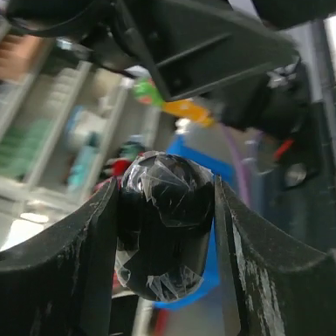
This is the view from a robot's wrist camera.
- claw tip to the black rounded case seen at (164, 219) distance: 0.024 m.
